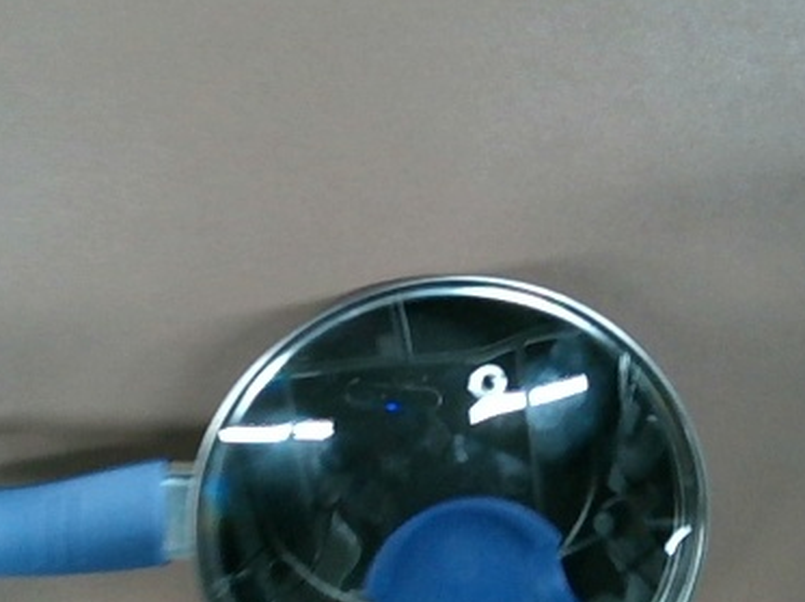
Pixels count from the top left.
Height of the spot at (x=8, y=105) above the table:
0.000 m
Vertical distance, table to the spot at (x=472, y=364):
0.031 m
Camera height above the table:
0.347 m
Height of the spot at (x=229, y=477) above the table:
0.078 m
